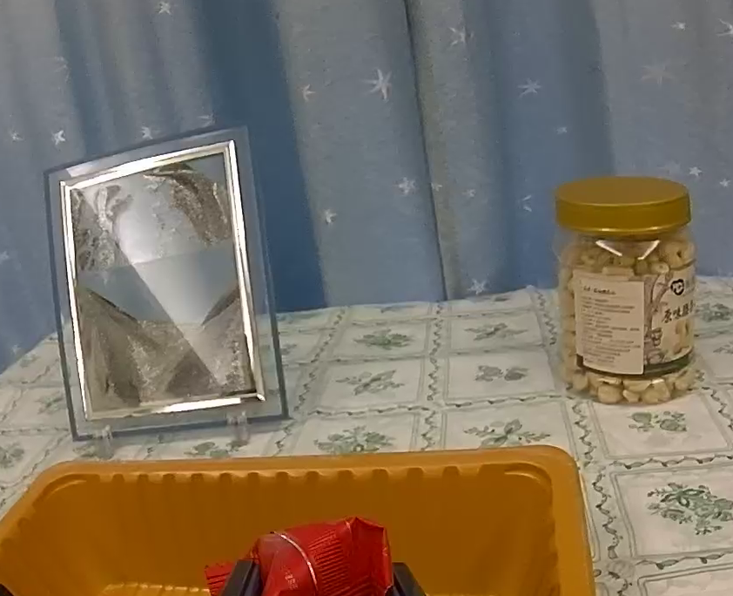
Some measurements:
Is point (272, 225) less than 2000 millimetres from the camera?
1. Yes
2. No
1.
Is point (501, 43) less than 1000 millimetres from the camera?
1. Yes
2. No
1.
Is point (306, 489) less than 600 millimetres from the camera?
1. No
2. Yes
2.
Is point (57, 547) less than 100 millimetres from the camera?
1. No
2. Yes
1.
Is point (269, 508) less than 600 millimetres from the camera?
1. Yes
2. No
1.
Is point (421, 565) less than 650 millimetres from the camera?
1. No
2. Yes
2.
